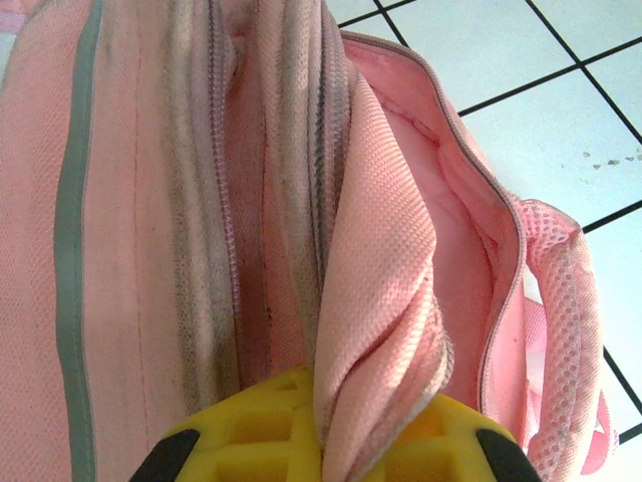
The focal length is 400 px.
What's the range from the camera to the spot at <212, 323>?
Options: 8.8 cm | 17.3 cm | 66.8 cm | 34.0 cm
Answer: 8.8 cm
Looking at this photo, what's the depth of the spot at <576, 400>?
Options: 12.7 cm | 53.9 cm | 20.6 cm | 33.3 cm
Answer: 12.7 cm
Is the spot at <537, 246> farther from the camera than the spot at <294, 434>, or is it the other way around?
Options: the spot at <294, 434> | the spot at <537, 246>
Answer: the spot at <537, 246>
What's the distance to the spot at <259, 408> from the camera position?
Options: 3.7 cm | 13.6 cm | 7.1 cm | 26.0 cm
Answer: 7.1 cm
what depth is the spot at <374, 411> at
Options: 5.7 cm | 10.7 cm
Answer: 5.7 cm
